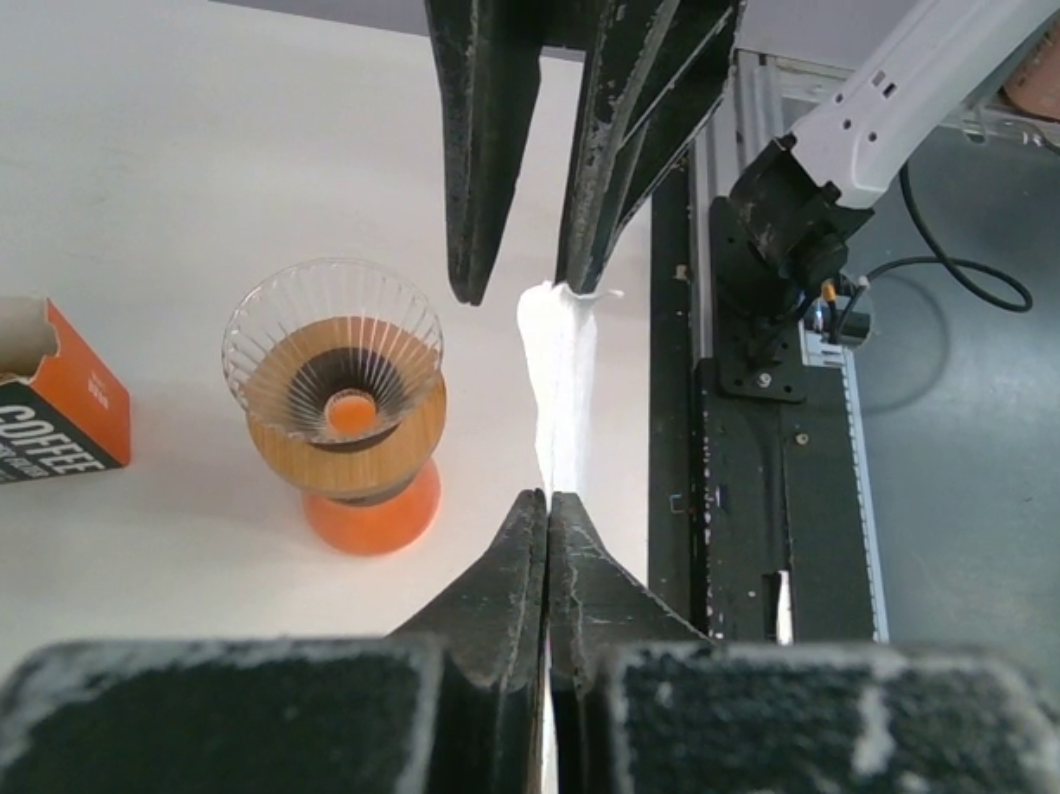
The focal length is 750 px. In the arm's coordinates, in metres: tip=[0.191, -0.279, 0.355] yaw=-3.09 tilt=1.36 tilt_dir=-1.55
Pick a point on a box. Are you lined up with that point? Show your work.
Box: pixel (26, 428)
Where the gripper would land, going straight down: (483, 704)
Error right in the image: about -0.260 m
Error up in the image: about 0.131 m
Image right, in the arm's axes = (cos(yaw), sin(yaw)) = (cos(-3.09), sin(-3.09)) = (-0.999, -0.052)
Image up, in the arm's axes = (-sin(yaw), cos(yaw)) = (0.052, -0.999)
Move = error right * image right + error up * image up = -0.260 * (-0.999, -0.052) + 0.131 * (0.052, -0.999) = (0.267, -0.117) m
New position = tip + move = (0.191, -0.279) + (0.267, -0.117) = (0.458, -0.396) m
Length of the move = sqrt(0.267^2 + (-0.117)^2) = 0.292 m
Lined up (within 0.02 m)? 0.292 >= 0.02, so no
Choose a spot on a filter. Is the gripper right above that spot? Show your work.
Filter: pixel (331, 341)
Where the gripper would land, going straight down: (483, 704)
Error right in the image: about -0.091 m
Error up in the image: about 0.161 m
Image right, in the arm's axes = (cos(yaw), sin(yaw)) = (cos(-3.09), sin(-3.09)) = (-0.999, -0.052)
Image up, in the arm's axes = (-sin(yaw), cos(yaw)) = (0.052, -0.999)
Move = error right * image right + error up * image up = -0.091 * (-0.999, -0.052) + 0.161 * (0.052, -0.999) = (0.099, -0.156) m
New position = tip + move = (0.191, -0.279) + (0.099, -0.156) = (0.290, -0.435) m
Length of the move = sqrt(0.099^2 + (-0.156)^2) = 0.185 m
Lined up (within 0.02 m)? 0.185 >= 0.02, so no
